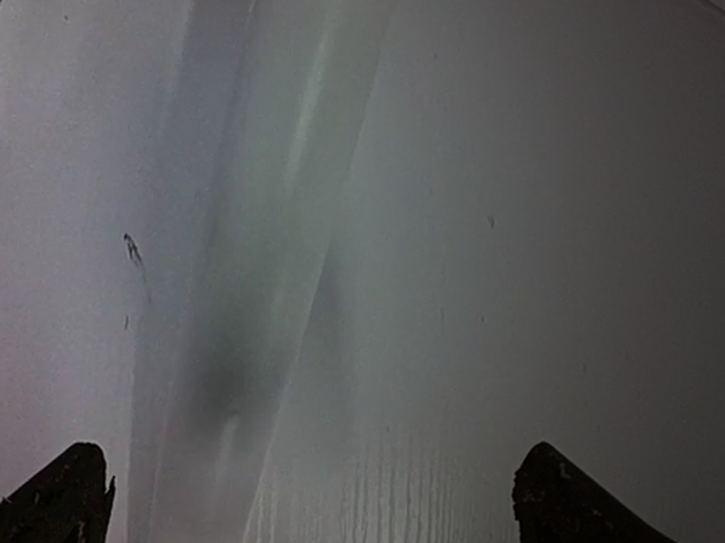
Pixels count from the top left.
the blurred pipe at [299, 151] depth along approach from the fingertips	13.9cm
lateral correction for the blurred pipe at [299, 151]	left: 0.8cm
